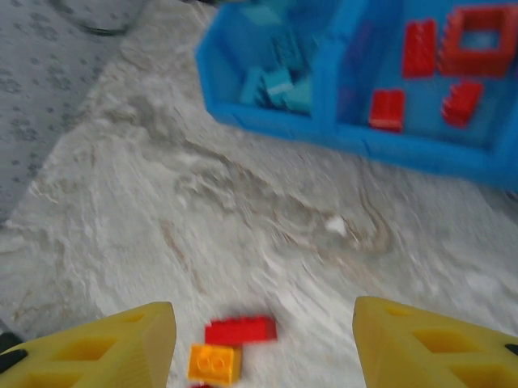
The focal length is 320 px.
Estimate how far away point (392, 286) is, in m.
0.288
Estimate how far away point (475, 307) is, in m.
0.260
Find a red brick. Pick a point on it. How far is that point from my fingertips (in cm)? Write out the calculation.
Where the fingertips would meet: pixel (263, 313), depth ~ 9.3 cm
Red brick: pixel (239, 331), depth ~ 29.3 cm
Forward = object depth - fingertip depth = 29.3 - 9.3 = 20.0 cm
Right of the fingertips ~ -2.0 cm
Down from the fingertips ~ 9.2 cm
Straight-line distance = sqrt(forward**2 + right**2 + down**2) = sqrt(20.0**2 + (-2.0)**2 + 9.2**2) = 22.1 cm
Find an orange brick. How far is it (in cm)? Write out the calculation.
Location: (214, 363)
Edges: (189, 363), (240, 367)
Apparent size = sqrt((240 - 189)**2 + (367 - 363)**2) = 51 px
Physical size ~ 5.1 cm
Depth = focal length * physical size / apparent size = 320 * 5.1 / 51 = 32.0 cm
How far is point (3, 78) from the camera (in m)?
0.522
